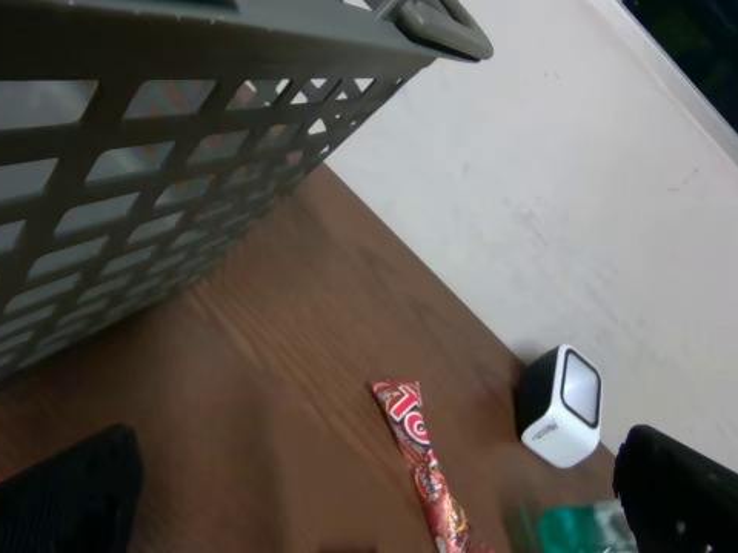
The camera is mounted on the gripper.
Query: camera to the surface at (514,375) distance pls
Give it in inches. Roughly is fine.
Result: 26 inches
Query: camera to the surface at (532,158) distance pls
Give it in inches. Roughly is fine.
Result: 23 inches
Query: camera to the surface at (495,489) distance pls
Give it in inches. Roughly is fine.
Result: 19 inches
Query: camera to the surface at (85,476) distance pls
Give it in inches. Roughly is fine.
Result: 3 inches
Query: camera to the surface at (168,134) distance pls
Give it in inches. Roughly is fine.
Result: 5 inches
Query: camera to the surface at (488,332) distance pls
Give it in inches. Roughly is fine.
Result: 27 inches
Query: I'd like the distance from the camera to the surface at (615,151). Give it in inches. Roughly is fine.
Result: 22 inches
